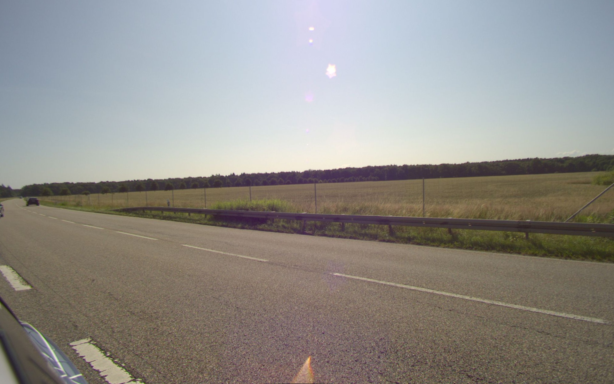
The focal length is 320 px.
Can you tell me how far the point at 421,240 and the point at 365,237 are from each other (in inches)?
75.7

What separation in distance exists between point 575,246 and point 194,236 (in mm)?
12122

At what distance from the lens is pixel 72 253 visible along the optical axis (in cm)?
901

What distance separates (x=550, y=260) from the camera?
7.24m

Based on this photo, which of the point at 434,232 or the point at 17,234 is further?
the point at 17,234

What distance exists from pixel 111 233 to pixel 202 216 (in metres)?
5.83

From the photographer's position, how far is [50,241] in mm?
11684

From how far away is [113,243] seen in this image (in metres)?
11.0

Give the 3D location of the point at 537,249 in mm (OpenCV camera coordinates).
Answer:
(5828, 1412, 7912)

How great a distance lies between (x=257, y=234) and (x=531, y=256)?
915 centimetres

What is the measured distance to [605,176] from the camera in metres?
51.0

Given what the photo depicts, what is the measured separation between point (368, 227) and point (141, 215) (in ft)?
61.6

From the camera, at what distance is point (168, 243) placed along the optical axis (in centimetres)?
1094

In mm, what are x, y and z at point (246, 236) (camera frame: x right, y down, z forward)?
(-2176, 1742, 12430)

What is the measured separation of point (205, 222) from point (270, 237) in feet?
22.0

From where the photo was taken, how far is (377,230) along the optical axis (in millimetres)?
11295

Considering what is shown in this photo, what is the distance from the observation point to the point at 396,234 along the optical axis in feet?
35.1

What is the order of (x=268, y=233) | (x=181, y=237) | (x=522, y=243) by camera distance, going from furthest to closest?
(x=268, y=233) → (x=181, y=237) → (x=522, y=243)

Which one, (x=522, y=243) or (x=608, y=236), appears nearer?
(x=608, y=236)

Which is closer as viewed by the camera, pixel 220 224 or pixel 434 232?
pixel 434 232

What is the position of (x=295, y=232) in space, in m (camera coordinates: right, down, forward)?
(-0.27, 1.64, 13.02)

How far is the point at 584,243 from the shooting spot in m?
7.87

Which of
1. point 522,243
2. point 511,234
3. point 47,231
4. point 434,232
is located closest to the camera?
point 522,243
